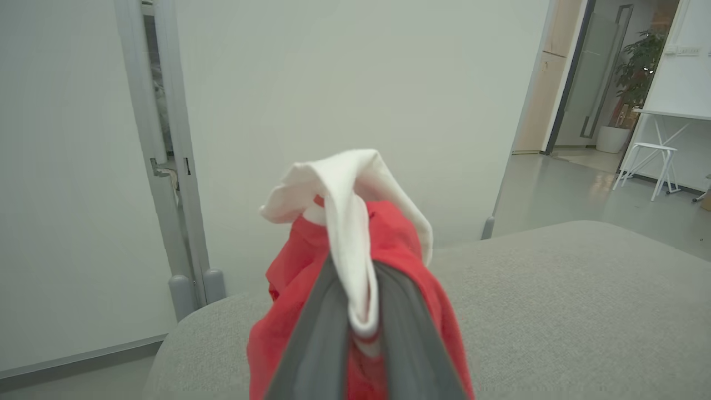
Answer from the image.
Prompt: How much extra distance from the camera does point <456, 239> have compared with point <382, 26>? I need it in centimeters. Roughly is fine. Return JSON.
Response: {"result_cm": 39}

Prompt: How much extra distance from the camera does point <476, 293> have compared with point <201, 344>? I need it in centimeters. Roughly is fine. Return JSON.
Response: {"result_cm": 9}

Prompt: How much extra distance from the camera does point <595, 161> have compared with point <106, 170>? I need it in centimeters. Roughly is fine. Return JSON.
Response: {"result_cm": 302}

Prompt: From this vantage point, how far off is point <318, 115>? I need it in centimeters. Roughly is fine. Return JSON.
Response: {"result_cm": 61}

